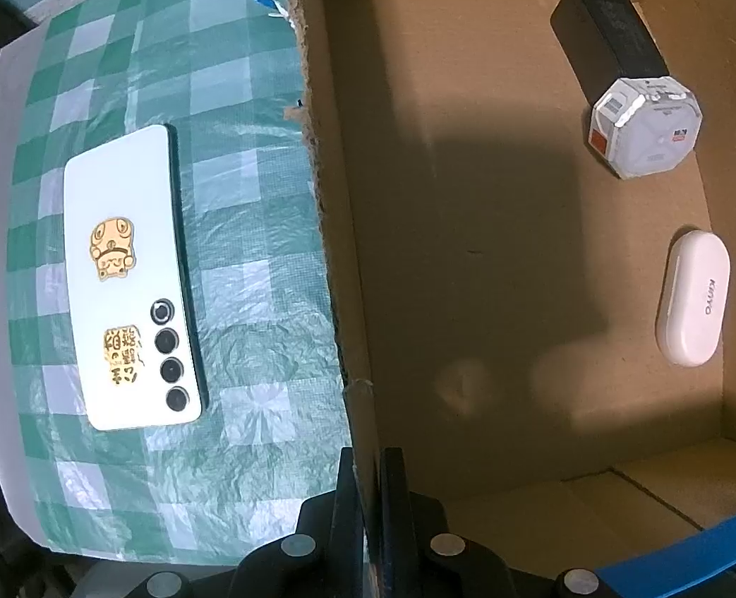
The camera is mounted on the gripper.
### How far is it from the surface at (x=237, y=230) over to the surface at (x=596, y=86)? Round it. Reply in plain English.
The real-world distance between the surface at (x=237, y=230) and the surface at (x=596, y=86) is approximately 20 centimeters.

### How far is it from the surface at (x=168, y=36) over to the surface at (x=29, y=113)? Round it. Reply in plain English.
The real-world distance between the surface at (x=168, y=36) and the surface at (x=29, y=113) is approximately 12 centimeters.

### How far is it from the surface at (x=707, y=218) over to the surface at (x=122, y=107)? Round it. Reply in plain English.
The real-world distance between the surface at (x=707, y=218) and the surface at (x=122, y=107) is approximately 36 centimeters.

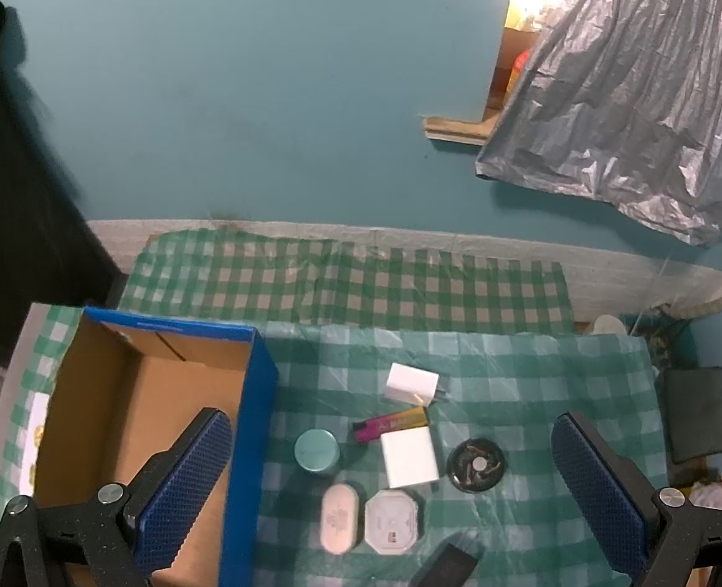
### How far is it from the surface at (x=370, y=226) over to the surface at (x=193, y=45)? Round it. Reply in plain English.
The real-world distance between the surface at (x=370, y=226) and the surface at (x=193, y=45) is approximately 58 centimeters.

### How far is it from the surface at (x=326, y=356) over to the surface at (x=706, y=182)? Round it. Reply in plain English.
The real-world distance between the surface at (x=326, y=356) and the surface at (x=706, y=182) is approximately 74 centimeters.

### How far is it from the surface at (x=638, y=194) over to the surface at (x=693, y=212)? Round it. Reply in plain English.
The real-world distance between the surface at (x=638, y=194) and the surface at (x=693, y=212) is approximately 13 centimeters.

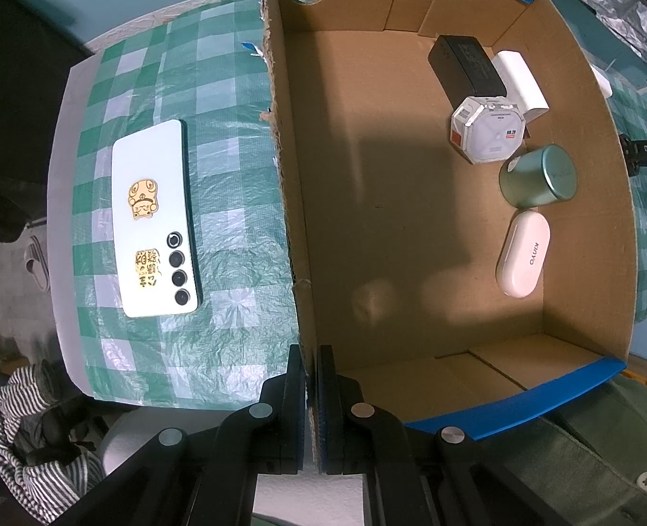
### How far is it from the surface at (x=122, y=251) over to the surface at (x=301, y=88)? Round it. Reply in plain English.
The real-world distance between the surface at (x=122, y=251) and the surface at (x=301, y=88) is approximately 20 centimeters.

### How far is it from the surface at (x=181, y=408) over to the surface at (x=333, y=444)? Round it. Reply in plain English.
The real-world distance between the surface at (x=181, y=408) and the surface at (x=333, y=444) is approximately 21 centimeters.

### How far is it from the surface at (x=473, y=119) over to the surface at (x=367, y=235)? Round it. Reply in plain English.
The real-world distance between the surface at (x=473, y=119) and the surface at (x=367, y=235) is approximately 12 centimeters.

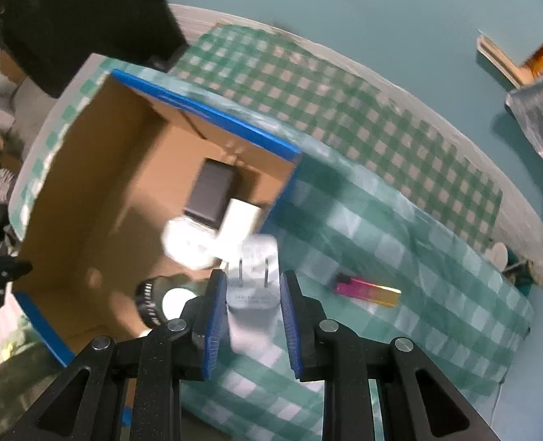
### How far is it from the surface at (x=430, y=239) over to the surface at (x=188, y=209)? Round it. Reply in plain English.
The real-world distance between the surface at (x=430, y=239) and the surface at (x=188, y=209) is approximately 29 centimeters.

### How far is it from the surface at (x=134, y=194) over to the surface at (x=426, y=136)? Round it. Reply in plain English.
The real-world distance between the surface at (x=134, y=194) and the surface at (x=426, y=136) is approximately 74 centimeters.

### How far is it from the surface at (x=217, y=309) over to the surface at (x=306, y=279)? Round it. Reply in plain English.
The real-world distance between the surface at (x=217, y=309) and the surface at (x=306, y=279) is approximately 20 centimeters.

